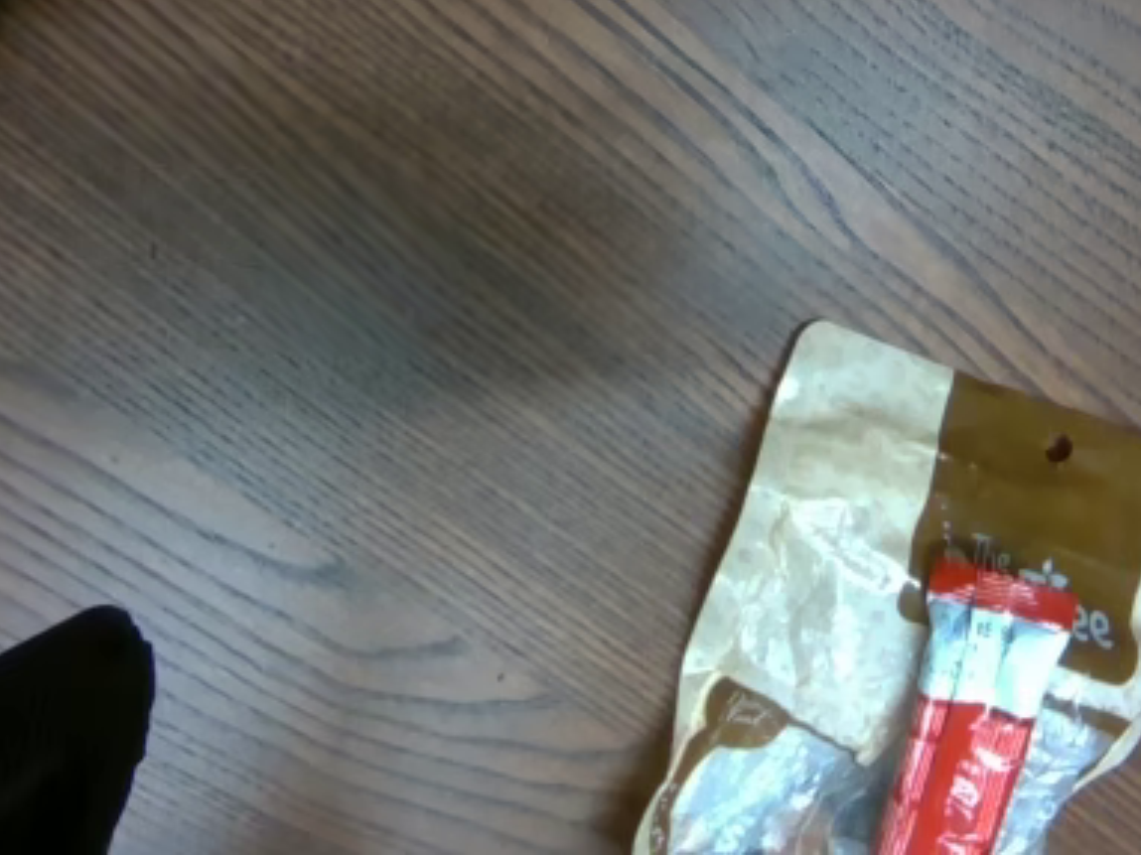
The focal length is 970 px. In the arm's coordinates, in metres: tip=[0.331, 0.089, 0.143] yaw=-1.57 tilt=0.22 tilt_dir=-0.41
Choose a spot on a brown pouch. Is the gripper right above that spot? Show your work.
Brown pouch: pixel (919, 463)
Spot straight below the gripper: (588, 307)
Gap right in the picture: about 0.085 m
Gap up in the picture: about -0.040 m
Picture right, in the arm's axes = (cos(yaw), sin(yaw)) = (cos(-1.57), sin(-1.57)) = (0.001, -1.000)
Picture up, in the arm's axes = (-sin(yaw), cos(yaw)) = (1.000, 0.001)
Move = gap right * picture right + gap up * picture up = 0.085 * (0.001, -1.000) + (-0.040) * (1.000, 0.001) = (-0.040, -0.085) m
Goal = tip + move = (0.331, 0.089) + (-0.040, -0.085) = (0.291, 0.004) m
Distance to move = sqrt((-0.040)^2 + (-0.085)^2) = 0.094 m
Lined up (within 0.02 m)? 0.094 >= 0.02, so no
